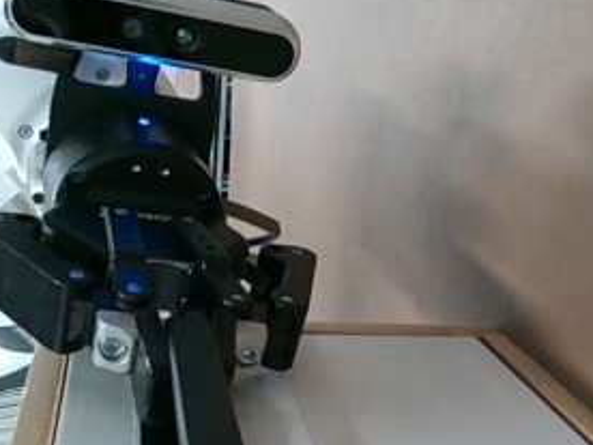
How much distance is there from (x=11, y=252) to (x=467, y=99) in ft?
0.831

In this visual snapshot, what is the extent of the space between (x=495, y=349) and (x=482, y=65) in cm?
15.0

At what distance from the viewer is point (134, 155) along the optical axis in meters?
0.297

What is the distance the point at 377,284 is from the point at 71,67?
31.0 centimetres

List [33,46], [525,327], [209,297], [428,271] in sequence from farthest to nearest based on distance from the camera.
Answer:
[428,271]
[525,327]
[33,46]
[209,297]

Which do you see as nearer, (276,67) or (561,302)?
(276,67)

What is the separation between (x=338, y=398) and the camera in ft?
0.927

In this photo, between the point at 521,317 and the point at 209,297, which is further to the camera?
the point at 521,317

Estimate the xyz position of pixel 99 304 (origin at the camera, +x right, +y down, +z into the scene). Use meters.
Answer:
(-0.061, 0.026, 0.259)

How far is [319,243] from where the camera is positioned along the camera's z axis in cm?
73.1

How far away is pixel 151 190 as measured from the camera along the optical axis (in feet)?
0.981

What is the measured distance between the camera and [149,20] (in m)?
0.286

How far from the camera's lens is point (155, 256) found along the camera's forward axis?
0.875 ft

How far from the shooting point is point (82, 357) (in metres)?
0.287

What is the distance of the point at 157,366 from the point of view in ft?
0.794

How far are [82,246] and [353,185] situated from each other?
381 mm

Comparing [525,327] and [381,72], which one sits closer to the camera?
[525,327]

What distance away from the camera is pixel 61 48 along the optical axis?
0.951 ft

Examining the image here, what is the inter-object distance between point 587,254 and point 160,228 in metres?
0.158

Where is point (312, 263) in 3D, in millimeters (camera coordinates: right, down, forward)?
(6, 15, 301)

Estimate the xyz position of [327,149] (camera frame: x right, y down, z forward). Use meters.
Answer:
(0.027, -0.060, 0.714)

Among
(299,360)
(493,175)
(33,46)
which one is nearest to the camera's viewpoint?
(33,46)

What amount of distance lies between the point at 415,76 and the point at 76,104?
258mm
